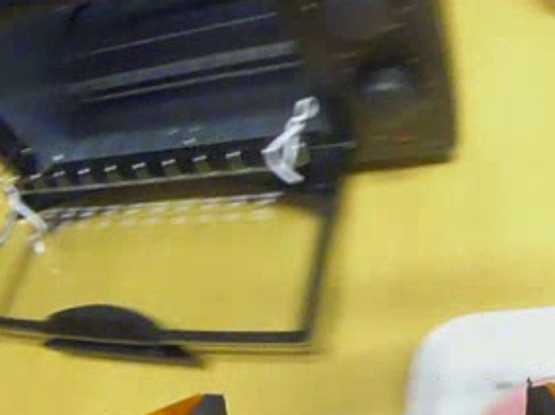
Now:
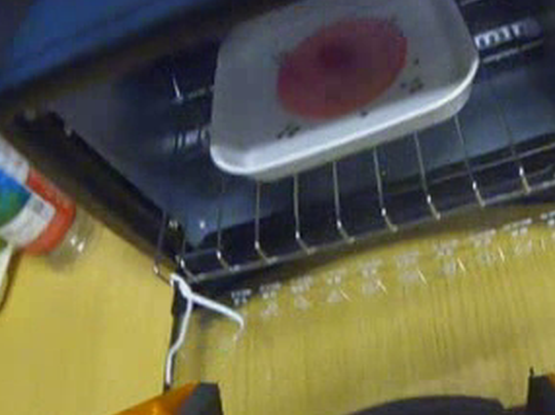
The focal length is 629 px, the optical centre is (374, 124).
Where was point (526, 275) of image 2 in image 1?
[249, 242]
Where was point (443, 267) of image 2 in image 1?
[195, 223]
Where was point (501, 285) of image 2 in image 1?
[228, 245]
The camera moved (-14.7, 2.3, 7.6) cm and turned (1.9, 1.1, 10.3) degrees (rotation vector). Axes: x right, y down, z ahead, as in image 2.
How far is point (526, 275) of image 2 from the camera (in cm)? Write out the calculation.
Same point in image 1: (249, 242)
Lens distortion: too large to triangulate
Depth by eye ≈ 30.7 cm
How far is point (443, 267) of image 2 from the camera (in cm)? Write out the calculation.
Same point in image 1: (195, 223)
Lens distortion: too large to triangulate
Depth by eye ≈ 32.3 cm
